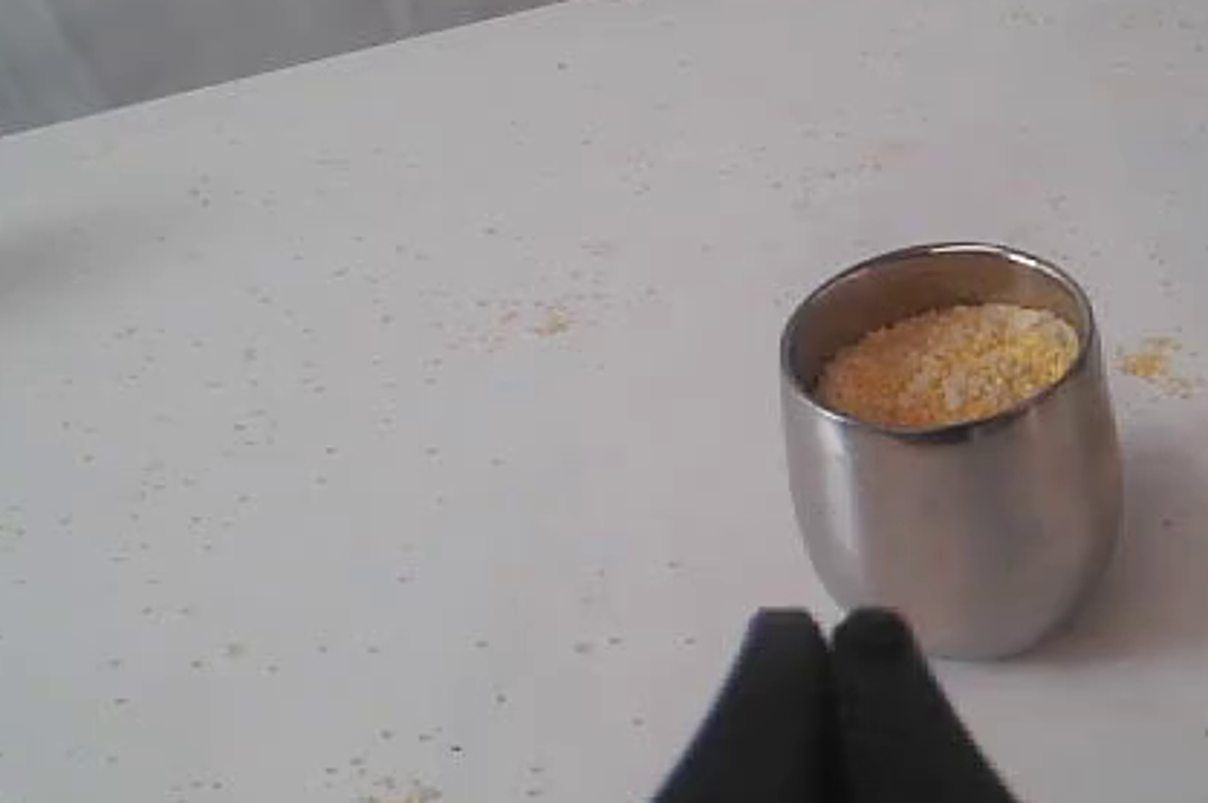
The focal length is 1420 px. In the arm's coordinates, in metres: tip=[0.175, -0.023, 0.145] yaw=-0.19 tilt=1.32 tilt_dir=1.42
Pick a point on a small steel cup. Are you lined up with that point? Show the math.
Small steel cup: at (958, 504)
Going straight down, the gripper lands: below the picture
Error right in the picture ≈ 0.015 m
Error up in the picture ≈ 0.127 m
Picture right, in the arm's axes = (cos(yaw), sin(yaw)) = (cos(-0.19), sin(-0.19)) = (0.982, -0.189)
Picture up, in the arm's axes = (-sin(yaw), cos(yaw)) = (0.189, 0.982)
Move = error right × picture right + error up × picture up = 0.015 × (0.982, -0.189) + 0.127 × (0.189, 0.982) = (0.039, 0.122) m
Target = tip + move = (0.175, -0.023) + (0.039, 0.122) = (0.214, 0.099) m
Distance to move = √(0.039² + 0.122²) = 0.128 m
Lined up (within 0.02 m)? 0.128 ≥ 0.02, so no
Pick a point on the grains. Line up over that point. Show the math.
Grains: at (946, 362)
Going straight down, the gripper lands: below the picture
Error right in the picture ≈ 0.016 m
Error up in the picture ≈ 0.166 m
Picture right, in the arm's axes = (cos(yaw), sin(yaw)) = (cos(-0.19), sin(-0.19)) = (0.982, -0.189)
Picture up, in the arm's axes = (-sin(yaw), cos(yaw)) = (0.189, 0.982)
Move = error right × picture right + error up × picture up = 0.016 × (0.982, -0.189) + 0.166 × (0.189, 0.982) = (0.047, 0.160) m
Target = tip + move = (0.175, -0.023) + (0.047, 0.160) = (0.222, 0.137) m
Distance to move = √(0.047² + 0.160²) = 0.167 m
Lined up before moving (within 0.02 m)? 0.167 ≥ 0.02, so no
